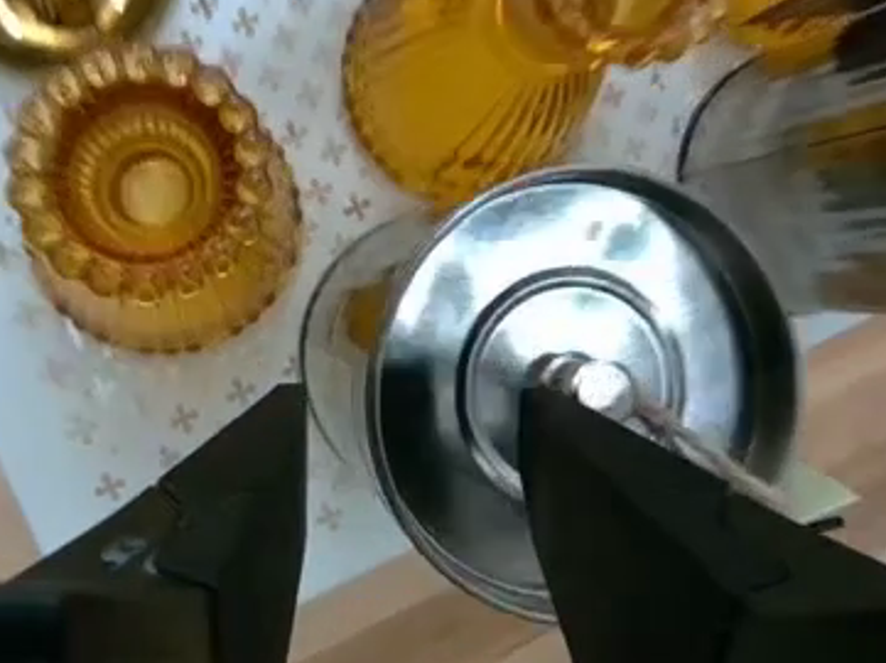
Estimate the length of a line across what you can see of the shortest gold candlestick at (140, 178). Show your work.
Actual size ≈ 7.1 cm
Endpoints: (81, 58), (220, 337)
Size in the image = √((220 − 81)² + (337 − 58)²) = 312 px
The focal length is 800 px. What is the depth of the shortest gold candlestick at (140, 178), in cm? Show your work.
Distance from the camera = focal length × actual size / size in the image = 800 × 7.1 / 312 = 18.2 cm
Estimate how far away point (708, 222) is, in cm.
14.2
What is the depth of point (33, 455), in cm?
20.0
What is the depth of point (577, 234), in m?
0.137
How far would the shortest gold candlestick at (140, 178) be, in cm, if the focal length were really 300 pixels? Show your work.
Distance from the camera = focal length × actual size / size in the image = 300 × 7.1 / 312 = 6.8 cm
